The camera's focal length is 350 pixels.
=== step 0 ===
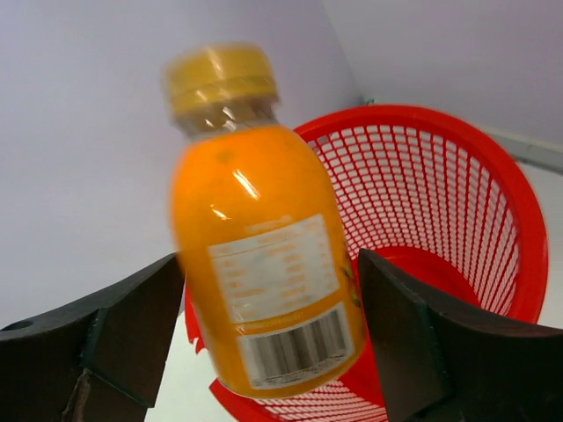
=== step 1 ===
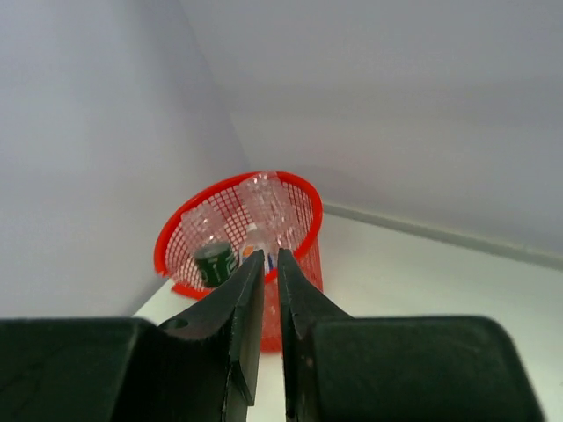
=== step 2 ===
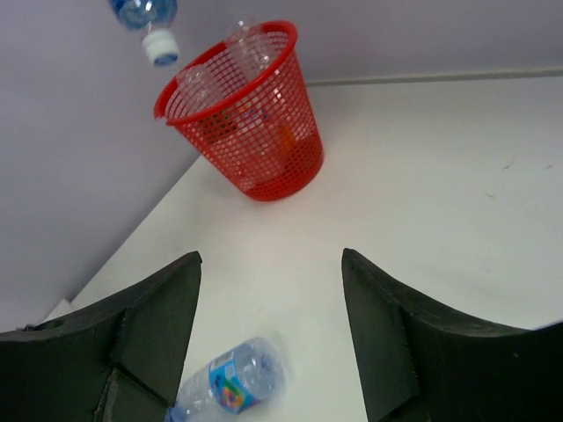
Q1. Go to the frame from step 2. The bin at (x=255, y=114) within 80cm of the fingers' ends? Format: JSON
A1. {"value": true}

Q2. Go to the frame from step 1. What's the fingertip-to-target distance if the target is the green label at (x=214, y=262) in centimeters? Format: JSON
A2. {"value_cm": 39.4}

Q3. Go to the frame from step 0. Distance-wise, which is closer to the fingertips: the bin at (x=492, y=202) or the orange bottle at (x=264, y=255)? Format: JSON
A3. {"value": "orange bottle"}

